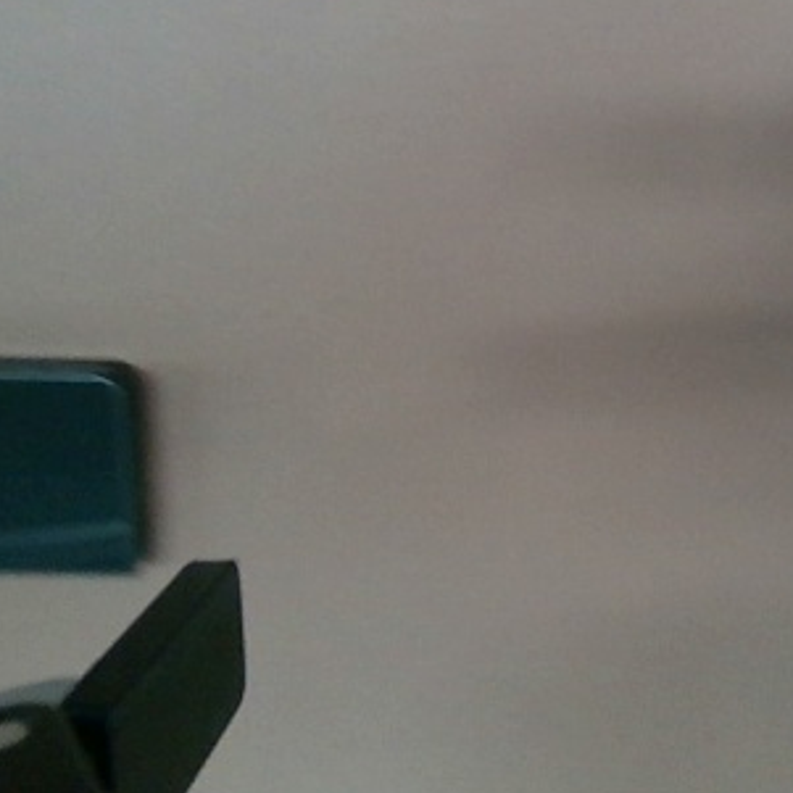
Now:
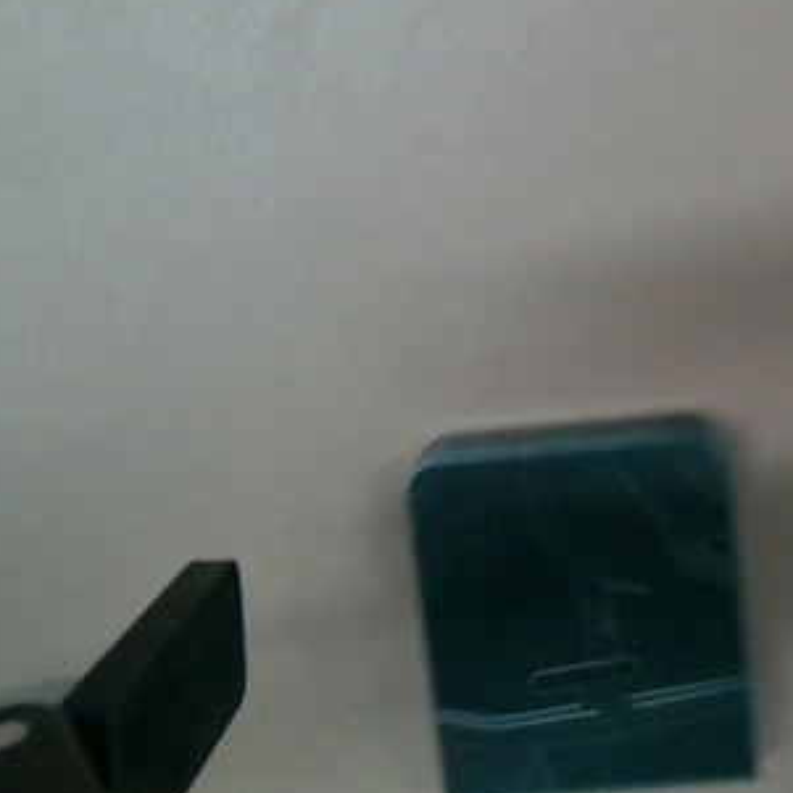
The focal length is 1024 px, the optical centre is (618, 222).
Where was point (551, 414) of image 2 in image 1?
[30, 351]
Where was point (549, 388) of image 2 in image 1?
[29, 335]
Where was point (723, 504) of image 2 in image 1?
[119, 418]
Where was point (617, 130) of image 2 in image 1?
[78, 186]
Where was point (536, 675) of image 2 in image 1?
[1, 503]
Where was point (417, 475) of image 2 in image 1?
out of view
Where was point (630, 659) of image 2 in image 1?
[60, 500]
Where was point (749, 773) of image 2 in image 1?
[130, 570]
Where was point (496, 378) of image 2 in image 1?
out of view
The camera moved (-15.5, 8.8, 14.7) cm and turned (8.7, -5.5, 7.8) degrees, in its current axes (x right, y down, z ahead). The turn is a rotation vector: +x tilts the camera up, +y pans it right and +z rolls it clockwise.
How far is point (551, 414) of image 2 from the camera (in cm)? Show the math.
In image 1: (30, 351)
Lens distortion: small
Corrected for the turn = (30, 351) rotated by (-8.7, 5.5, -7.8) degrees = (168, 575)
Parallax in x = 168 - 551 = -383 px
Pixels from centre = 168 - 618 = -450 px
Depth = (focal length · move right - pixels from centre · move ahead) / parallax = (1024 · (-15.5) - (-450) · 14.7) / (-383) = (-15872 - (-6615)) / (-383) = -9257 / (-383) = 24.2 cm
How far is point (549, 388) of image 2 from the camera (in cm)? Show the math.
In image 1: (29, 335)
Lens distortion: small
Corrected for the turn = (29, 335) rotated by (-8.7, 5.5, -7.8) degrees = (167, 559)
Parallax in x = 167 - 549 = -382 px
Pixels from centre = 167 - 618 = -451 px
Depth = (focal length · move right - pixels from centre · move ahead) / parallax = (1024 · (-15.5) - (-451) · 14.7) / (-382) = (-15872 - (-6629.7)) / (-382) = -9242.3 / (-382) = 24.2 cm
